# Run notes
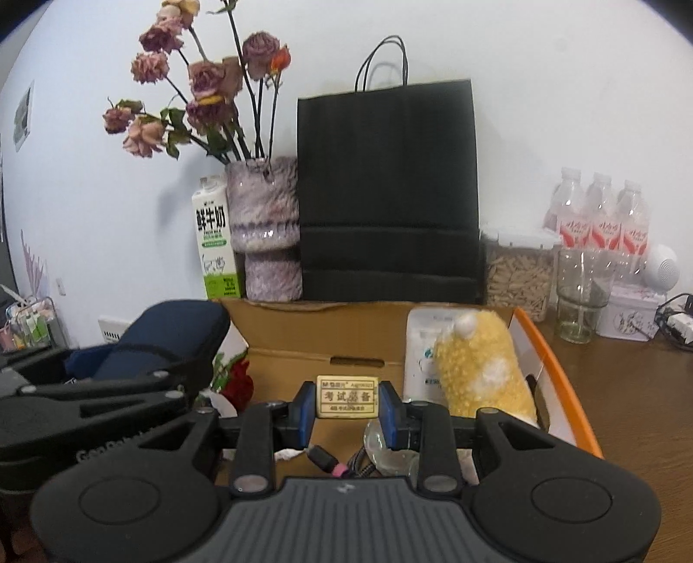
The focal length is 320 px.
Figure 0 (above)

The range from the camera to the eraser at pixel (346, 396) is 0.130 m.
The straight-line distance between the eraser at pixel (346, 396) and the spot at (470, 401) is 0.092 m.
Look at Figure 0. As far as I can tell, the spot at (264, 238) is 0.479 m from the camera.
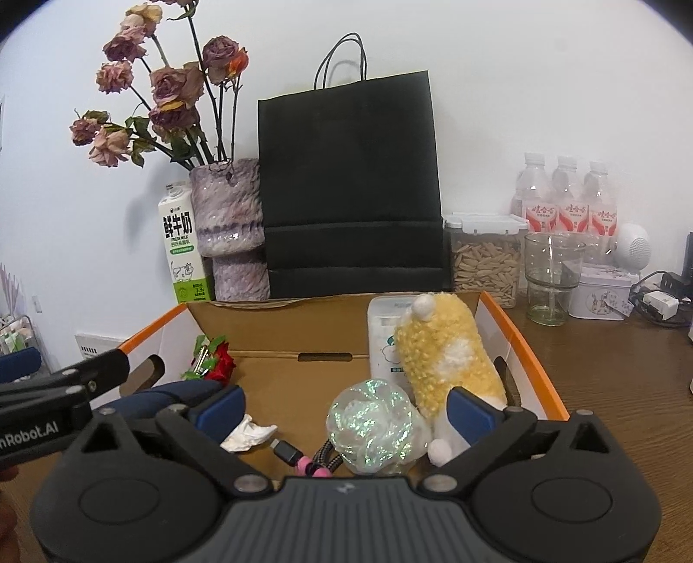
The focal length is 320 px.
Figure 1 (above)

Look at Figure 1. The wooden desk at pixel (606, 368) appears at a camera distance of 0.260 m.
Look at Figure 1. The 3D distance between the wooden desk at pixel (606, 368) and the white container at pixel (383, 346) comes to 0.253 m.
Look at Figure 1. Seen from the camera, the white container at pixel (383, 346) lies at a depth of 0.244 m.
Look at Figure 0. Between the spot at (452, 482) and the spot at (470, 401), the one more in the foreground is the spot at (452, 482).
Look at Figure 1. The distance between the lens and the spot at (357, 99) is 0.361 m.
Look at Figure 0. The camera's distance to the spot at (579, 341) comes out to 0.343 m.
